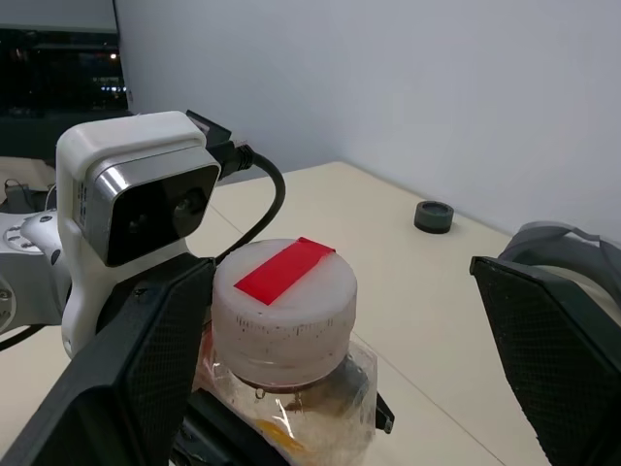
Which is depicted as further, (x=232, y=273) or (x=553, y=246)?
(x=553, y=246)

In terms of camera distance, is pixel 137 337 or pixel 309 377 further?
pixel 309 377

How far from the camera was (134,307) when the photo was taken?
0.071 meters

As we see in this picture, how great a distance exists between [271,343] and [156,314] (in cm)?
2.9

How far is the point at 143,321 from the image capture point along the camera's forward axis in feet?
0.220

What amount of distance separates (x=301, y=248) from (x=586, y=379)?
74 mm

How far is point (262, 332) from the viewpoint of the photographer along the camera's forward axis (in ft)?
0.290

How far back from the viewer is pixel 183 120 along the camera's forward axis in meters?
0.130

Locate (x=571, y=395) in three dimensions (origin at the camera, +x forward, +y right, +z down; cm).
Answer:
(6.6, 4.6, 2.9)

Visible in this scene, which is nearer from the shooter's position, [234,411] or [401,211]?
[234,411]

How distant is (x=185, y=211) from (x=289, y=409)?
7.7cm

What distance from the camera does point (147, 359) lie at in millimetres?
64

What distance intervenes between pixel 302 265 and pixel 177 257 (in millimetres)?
77

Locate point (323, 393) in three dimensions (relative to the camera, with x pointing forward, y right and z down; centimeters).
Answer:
(10.2, 0.4, 4.3)

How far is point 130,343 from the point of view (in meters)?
0.063

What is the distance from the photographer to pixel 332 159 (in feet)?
3.018

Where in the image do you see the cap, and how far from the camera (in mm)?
(284, 302), 92 mm

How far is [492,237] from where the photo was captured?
627 mm
